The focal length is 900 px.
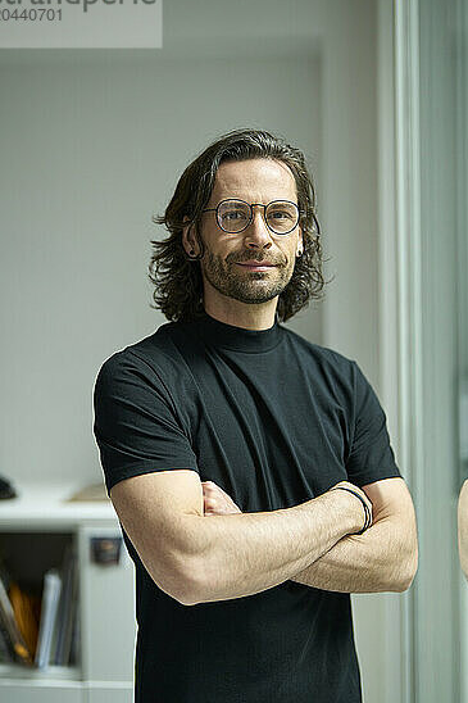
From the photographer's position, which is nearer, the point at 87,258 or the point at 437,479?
the point at 437,479

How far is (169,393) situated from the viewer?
1.18 m

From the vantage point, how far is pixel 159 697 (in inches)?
48.4

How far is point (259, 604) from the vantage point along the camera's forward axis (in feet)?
3.98

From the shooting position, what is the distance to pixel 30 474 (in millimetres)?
2559

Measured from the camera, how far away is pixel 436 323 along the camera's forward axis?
1584 mm

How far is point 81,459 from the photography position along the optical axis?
8.39ft

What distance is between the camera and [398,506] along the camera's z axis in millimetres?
1293

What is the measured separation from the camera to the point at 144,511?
1.09 metres

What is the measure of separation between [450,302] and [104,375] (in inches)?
22.7

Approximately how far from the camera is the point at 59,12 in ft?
7.29

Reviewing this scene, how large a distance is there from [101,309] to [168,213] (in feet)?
3.98

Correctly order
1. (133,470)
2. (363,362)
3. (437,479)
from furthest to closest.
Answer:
1. (363,362)
2. (437,479)
3. (133,470)

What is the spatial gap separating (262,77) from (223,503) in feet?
5.31

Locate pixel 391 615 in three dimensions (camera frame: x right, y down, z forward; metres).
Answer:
(0.38, 0.64, 2.18)

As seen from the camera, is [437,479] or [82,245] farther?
[82,245]

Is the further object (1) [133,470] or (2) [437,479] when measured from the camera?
(2) [437,479]

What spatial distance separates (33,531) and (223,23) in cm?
147

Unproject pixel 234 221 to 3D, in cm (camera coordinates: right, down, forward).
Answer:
(0, -18, 124)

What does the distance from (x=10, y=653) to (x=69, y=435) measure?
60 cm

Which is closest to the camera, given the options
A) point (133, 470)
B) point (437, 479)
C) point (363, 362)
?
point (133, 470)

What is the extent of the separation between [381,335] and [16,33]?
1.22 meters

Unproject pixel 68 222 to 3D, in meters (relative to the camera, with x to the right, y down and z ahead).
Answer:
(-0.47, -0.36, 2.52)
